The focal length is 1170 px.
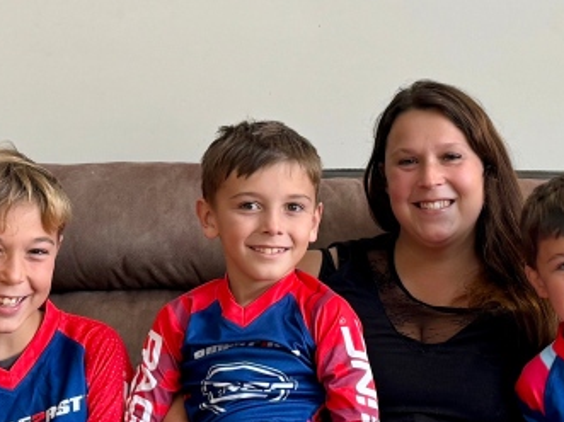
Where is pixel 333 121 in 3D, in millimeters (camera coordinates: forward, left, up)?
(2538, -106, 189)

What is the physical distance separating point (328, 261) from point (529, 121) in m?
0.79

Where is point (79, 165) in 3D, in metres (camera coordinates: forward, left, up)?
(2.24, 0.39, 0.09)

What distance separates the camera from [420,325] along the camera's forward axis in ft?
6.25

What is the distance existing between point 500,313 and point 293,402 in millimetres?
366

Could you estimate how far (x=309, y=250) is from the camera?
206 centimetres

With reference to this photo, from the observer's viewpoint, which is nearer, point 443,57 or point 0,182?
point 0,182

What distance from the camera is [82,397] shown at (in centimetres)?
176

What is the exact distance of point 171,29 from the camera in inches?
98.1

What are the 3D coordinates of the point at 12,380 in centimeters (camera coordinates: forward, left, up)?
(172, 40, -25)

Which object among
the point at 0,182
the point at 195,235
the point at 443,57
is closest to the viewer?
the point at 0,182

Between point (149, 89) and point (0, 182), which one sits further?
point (149, 89)

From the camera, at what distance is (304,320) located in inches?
71.6

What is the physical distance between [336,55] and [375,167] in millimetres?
542

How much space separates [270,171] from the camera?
1778mm

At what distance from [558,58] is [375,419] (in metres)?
1.14

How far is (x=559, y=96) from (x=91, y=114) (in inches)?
39.3

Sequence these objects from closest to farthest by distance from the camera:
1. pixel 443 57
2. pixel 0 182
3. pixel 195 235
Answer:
pixel 0 182, pixel 195 235, pixel 443 57

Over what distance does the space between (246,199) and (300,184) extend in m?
0.09

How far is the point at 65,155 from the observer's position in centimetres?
248

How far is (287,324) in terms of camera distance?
1810mm

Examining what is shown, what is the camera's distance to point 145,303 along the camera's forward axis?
2171mm

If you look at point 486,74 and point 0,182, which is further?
point 486,74
